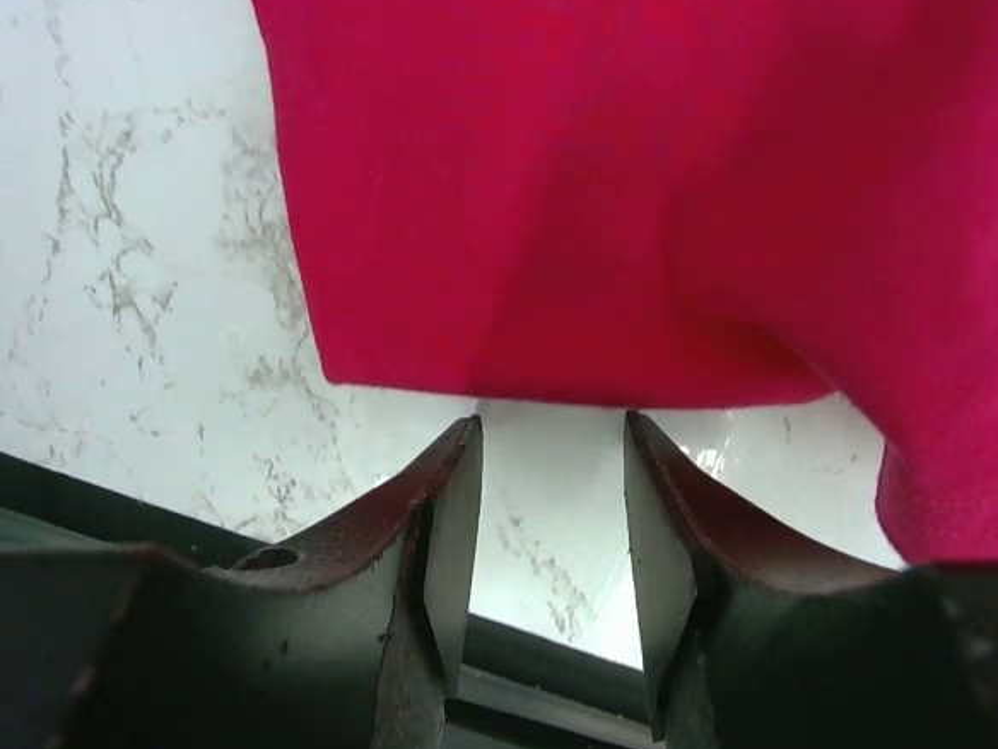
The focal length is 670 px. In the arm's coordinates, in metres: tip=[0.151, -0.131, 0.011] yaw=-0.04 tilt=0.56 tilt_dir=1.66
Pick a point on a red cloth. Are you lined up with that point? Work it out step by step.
Red cloth: pixel (593, 170)
Spot straight below the gripper: (551, 424)
Error right in the image ≈ 0.010 m
Error up in the image ≈ 0.057 m
Image right, in the arm's axes = (cos(yaw), sin(yaw)) = (cos(-0.04), sin(-0.04)) = (0.999, -0.040)
Image up, in the arm's axes = (-sin(yaw), cos(yaw)) = (0.040, 0.999)
Move = error right × image right + error up × image up = 0.010 × (0.999, -0.040) + 0.057 × (0.040, 0.999) = (0.012, 0.057) m
Goal = tip + move = (0.151, -0.131) + (0.012, 0.057) = (0.163, -0.074) m
Length of the move = √(0.012² + 0.057²) = 0.058 m
Lined up (within 0.02 m)? 0.058 ≥ 0.02, so no
